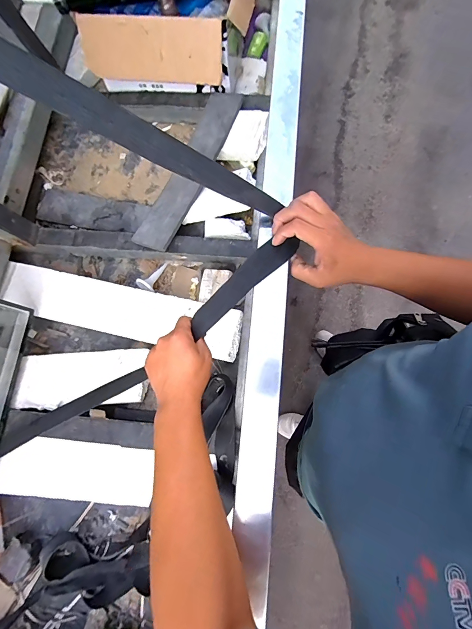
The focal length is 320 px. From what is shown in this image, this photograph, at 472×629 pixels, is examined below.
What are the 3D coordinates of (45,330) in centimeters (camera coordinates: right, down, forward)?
(-47.4, 3.6, 84.2)

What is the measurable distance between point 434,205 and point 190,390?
172.2 cm

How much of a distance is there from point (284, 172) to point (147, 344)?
0.50 metres

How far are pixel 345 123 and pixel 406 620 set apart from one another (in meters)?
2.05

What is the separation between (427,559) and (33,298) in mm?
874

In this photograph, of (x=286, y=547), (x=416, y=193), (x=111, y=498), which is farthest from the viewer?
(x=416, y=193)

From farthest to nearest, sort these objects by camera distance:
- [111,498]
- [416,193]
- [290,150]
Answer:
[416,193] → [111,498] → [290,150]

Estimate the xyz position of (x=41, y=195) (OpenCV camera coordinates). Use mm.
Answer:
(-549, -344, 946)

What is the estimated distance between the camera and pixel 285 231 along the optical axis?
0.41 metres

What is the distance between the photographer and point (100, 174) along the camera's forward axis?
941 mm

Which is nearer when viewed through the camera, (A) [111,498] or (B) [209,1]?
(A) [111,498]

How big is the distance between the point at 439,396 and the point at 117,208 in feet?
2.90

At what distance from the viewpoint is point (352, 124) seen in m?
1.72

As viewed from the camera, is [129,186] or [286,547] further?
[286,547]

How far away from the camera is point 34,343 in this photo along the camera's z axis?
836 millimetres

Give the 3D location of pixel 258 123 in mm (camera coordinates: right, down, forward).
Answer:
(60, -481, 783)

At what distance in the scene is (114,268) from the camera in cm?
86.9

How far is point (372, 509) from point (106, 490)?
0.64 m

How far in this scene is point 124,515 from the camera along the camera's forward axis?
728 mm

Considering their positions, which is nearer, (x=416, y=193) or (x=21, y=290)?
(x=21, y=290)

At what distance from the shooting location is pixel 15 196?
0.83 m

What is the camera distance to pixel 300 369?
4.846 feet

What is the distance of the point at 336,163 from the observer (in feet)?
5.51
